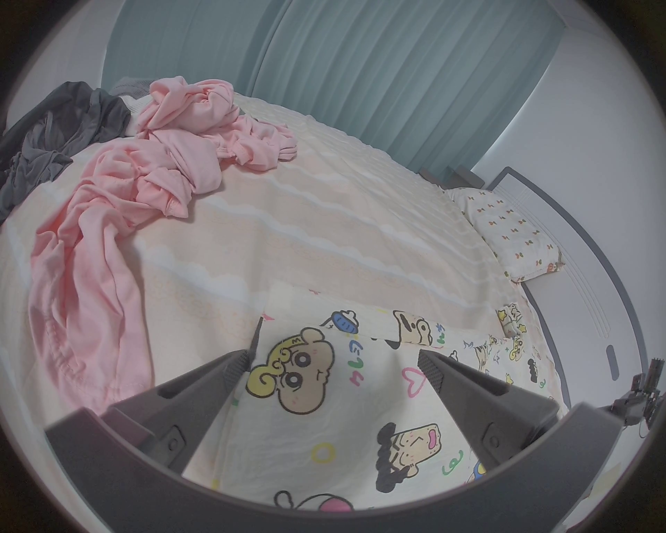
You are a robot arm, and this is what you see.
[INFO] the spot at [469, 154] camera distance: 107.4 cm
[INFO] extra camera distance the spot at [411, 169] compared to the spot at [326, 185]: 100.1 cm
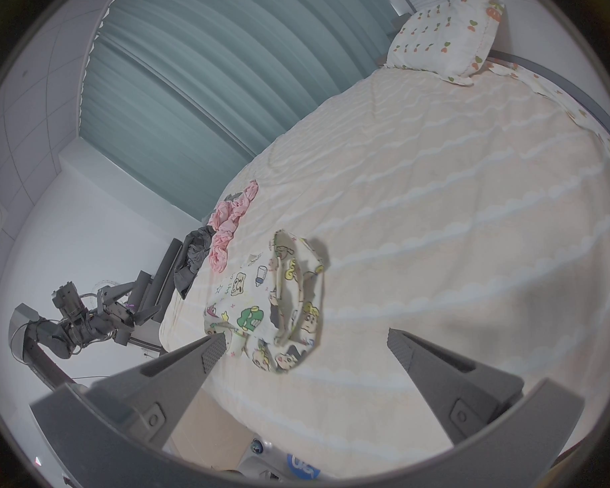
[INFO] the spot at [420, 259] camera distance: 17.8 cm
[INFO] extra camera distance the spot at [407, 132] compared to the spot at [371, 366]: 13.8 cm
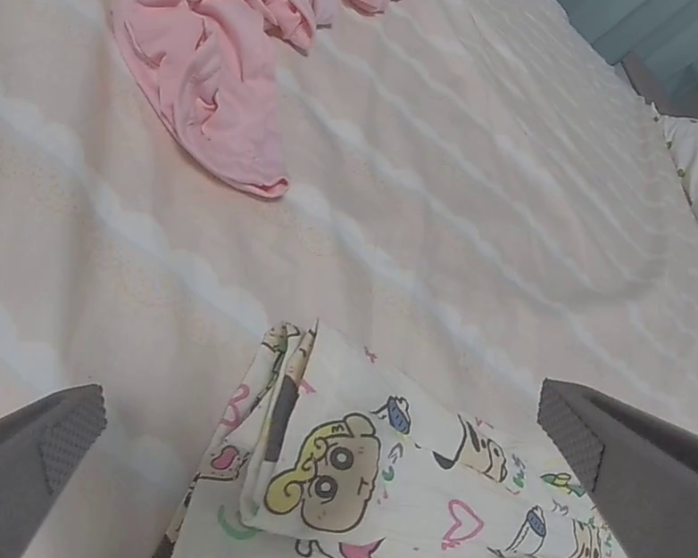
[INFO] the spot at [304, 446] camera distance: 17.1 cm
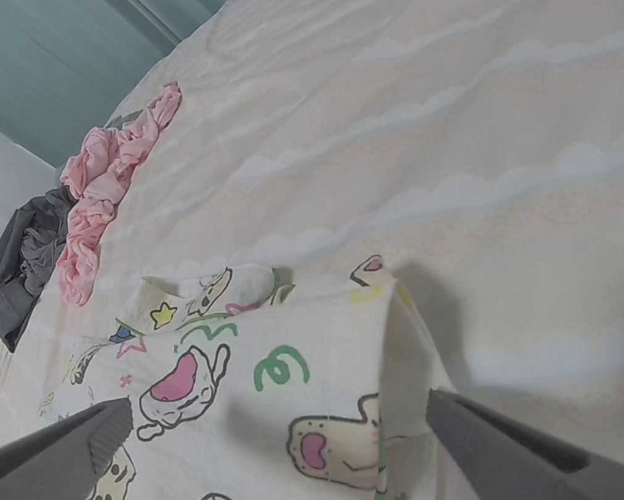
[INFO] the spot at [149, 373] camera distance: 12.9 cm
